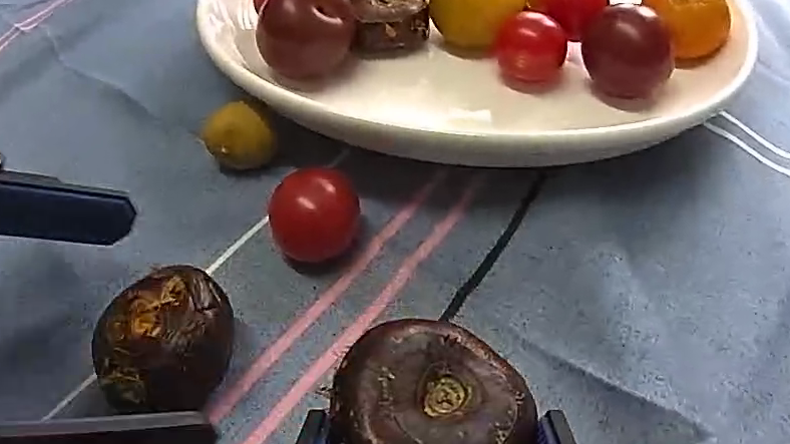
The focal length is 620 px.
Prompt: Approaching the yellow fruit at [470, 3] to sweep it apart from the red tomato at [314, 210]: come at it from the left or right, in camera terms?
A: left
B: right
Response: A

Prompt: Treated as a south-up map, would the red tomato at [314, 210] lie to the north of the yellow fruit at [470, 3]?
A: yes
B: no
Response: A

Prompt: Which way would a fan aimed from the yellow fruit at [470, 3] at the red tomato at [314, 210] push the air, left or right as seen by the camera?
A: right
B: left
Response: B

